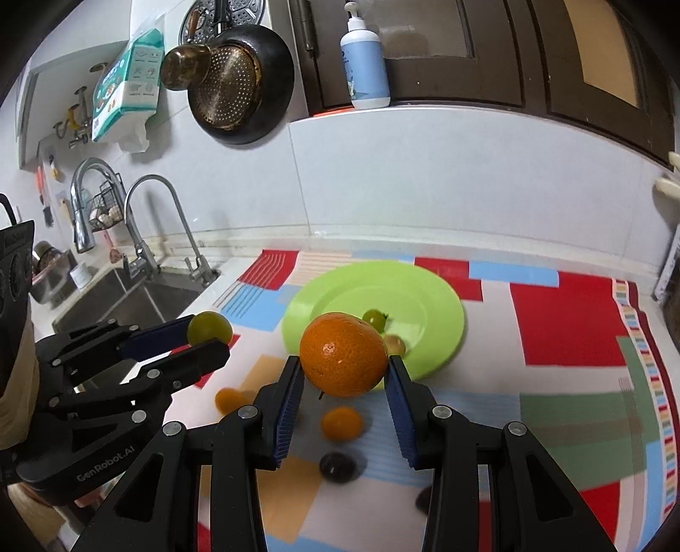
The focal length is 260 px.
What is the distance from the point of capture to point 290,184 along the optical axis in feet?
1.357

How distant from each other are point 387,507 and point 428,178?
0.387 metres

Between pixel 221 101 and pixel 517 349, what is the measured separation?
54.2 centimetres

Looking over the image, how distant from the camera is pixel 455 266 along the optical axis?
1.207 feet

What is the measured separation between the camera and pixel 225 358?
0.443 ft

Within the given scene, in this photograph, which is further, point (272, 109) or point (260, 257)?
point (260, 257)

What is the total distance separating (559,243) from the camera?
305mm

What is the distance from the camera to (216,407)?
0.729 ft

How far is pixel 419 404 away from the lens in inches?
3.02

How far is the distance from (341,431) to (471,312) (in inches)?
8.69

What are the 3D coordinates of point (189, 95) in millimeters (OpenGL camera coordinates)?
(-272, 347, -303)

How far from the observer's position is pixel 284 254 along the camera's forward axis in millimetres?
469

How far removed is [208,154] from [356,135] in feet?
0.999

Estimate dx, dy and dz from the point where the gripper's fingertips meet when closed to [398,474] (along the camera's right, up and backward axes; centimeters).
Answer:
(4.3, -11.3, -4.3)

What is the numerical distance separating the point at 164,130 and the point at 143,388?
611mm

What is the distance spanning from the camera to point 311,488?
0.171 meters

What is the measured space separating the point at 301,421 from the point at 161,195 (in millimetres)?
655

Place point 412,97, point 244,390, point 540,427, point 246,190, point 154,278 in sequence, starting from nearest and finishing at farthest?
point 540,427, point 244,390, point 412,97, point 246,190, point 154,278

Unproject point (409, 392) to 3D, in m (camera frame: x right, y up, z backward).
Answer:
(0.022, -0.035, -0.083)

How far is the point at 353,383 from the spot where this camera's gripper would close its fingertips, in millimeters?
32

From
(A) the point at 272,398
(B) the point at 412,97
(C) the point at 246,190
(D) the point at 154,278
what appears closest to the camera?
(A) the point at 272,398

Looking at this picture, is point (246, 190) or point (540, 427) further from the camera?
point (246, 190)

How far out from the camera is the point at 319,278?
38.2 cm

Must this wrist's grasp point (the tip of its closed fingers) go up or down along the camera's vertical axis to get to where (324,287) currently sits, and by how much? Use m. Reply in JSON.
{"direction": "up", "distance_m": 0.043}

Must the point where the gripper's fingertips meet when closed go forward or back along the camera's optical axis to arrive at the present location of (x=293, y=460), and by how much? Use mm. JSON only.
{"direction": "forward", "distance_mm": 65}

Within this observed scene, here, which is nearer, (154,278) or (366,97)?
(366,97)

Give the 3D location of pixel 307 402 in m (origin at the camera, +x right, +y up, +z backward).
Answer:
(-0.036, -0.110, -0.243)
